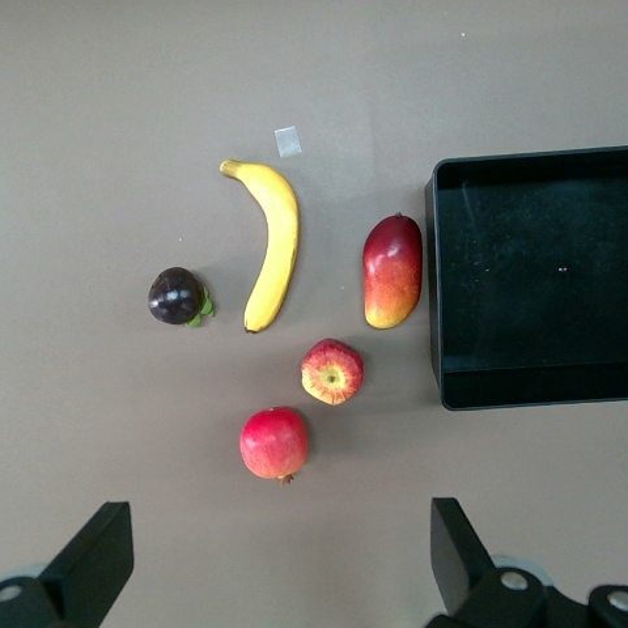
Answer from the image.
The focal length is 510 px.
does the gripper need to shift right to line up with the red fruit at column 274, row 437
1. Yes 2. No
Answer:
2
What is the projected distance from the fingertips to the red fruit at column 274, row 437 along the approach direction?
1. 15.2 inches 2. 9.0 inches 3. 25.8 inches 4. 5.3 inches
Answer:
1
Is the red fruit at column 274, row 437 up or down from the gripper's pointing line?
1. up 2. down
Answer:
2
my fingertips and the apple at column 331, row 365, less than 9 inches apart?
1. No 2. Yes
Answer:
1
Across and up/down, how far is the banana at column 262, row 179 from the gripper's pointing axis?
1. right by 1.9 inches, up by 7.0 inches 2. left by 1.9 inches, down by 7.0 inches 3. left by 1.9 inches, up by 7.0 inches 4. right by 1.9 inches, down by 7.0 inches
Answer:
3
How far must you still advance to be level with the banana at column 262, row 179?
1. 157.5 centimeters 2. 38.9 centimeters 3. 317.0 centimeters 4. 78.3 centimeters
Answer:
2
